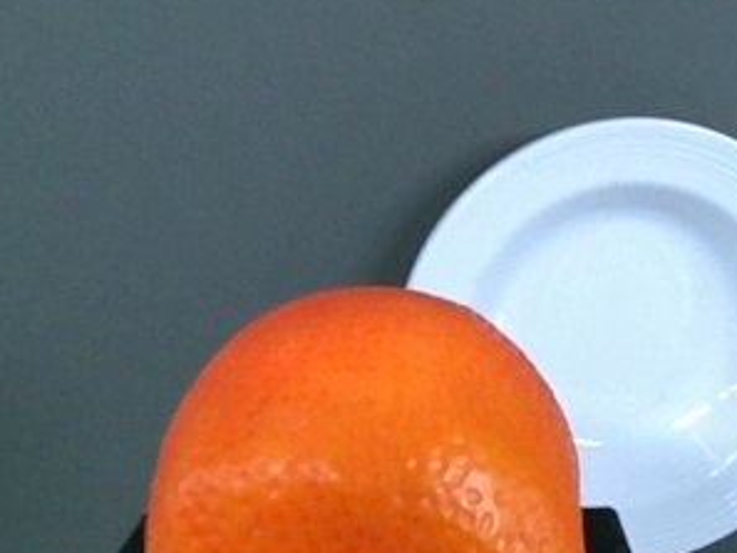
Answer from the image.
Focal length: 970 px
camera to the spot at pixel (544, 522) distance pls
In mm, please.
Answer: I'd say 131mm.
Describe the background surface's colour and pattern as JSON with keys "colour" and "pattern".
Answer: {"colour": "dark grey", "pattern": "plain"}
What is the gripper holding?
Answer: An orange is held between the gripper's fingers.
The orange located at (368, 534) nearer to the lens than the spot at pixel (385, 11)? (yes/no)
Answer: yes
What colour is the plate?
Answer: The plate is white.
